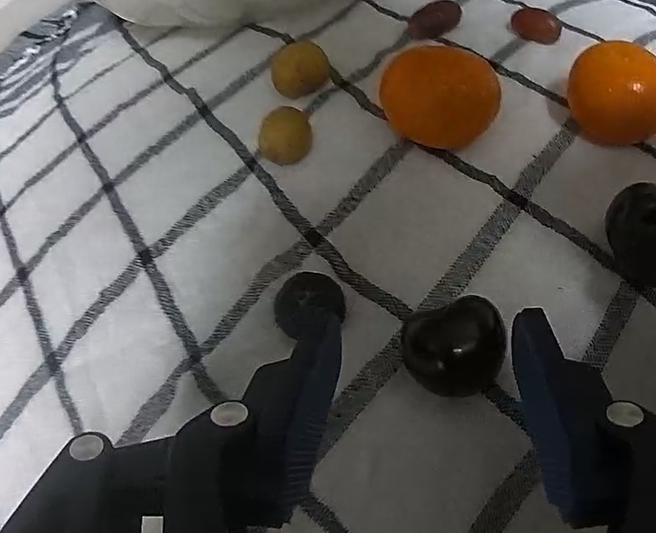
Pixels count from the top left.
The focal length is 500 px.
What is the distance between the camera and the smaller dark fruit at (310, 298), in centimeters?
15.5 cm
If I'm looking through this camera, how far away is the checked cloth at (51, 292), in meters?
0.192 m
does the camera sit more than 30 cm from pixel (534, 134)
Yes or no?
no
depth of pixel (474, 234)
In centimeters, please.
16.7 cm
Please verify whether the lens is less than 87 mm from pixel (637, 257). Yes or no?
no
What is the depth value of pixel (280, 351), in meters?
0.158 m
